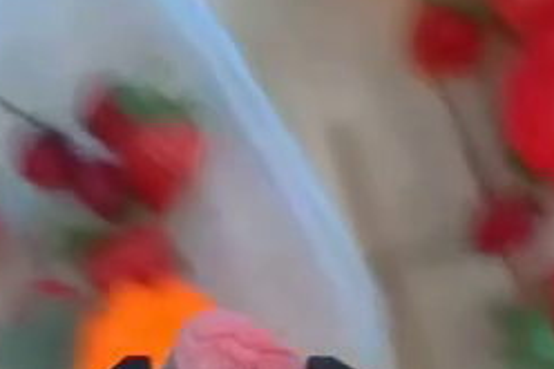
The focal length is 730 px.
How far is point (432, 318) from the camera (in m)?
0.242
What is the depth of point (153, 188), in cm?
25.2
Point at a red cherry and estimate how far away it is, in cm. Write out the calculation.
Location: (445, 41)
Endpoints: (412, 40), (481, 40)
Apparent size = 481 - 412 = 69 px
Physical size ≈ 2.3 cm
Distance from the camera = focal length × physical size / apparent size = 730 × 2.3 / 69 = 24.3 cm
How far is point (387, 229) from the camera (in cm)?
25.3
